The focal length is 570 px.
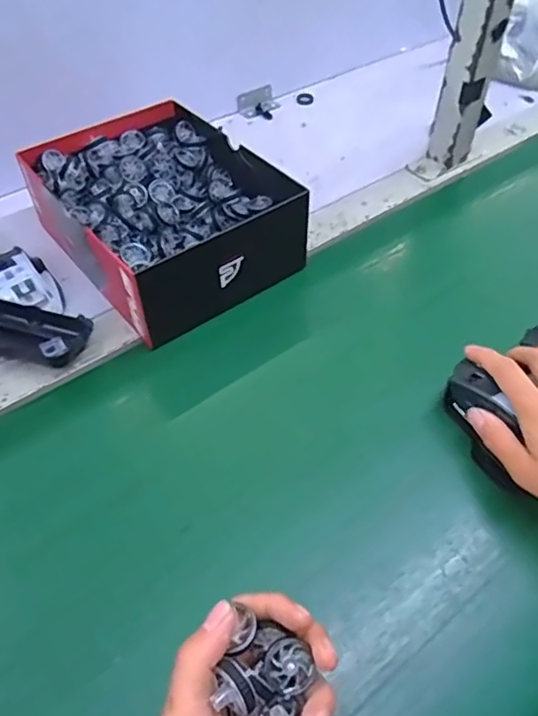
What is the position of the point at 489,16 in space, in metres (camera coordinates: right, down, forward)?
(0.219, -0.339, 0.564)

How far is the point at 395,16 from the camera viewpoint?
814 mm

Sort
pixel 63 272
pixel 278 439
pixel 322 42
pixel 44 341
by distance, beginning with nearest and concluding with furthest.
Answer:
1. pixel 44 341
2. pixel 63 272
3. pixel 278 439
4. pixel 322 42

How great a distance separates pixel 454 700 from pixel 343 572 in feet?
0.903

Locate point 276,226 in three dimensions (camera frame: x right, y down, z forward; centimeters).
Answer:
(0.7, -12.1, 52.3)

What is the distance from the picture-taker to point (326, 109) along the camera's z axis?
0.791 metres

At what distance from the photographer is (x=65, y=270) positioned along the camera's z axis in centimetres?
58.4

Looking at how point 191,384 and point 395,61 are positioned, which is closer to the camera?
point 191,384

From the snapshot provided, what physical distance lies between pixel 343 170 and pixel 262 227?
243 mm

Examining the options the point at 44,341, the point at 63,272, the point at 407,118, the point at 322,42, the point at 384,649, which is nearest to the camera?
the point at 384,649

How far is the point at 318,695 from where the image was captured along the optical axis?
0.292 metres

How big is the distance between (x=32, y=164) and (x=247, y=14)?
1.489ft

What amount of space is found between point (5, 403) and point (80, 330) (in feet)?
0.287

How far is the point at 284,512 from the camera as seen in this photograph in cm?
62.7

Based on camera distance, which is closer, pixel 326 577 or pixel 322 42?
pixel 326 577

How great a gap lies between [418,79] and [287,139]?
222 mm

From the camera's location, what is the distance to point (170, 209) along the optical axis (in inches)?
23.41

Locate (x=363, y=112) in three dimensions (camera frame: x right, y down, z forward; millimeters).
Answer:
(129, -337, 779)

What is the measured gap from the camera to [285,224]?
1.729 ft

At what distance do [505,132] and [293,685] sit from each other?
732 millimetres

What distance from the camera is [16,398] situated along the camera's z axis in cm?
47.9

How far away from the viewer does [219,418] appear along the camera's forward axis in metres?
0.618

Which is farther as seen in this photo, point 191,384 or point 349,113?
point 349,113
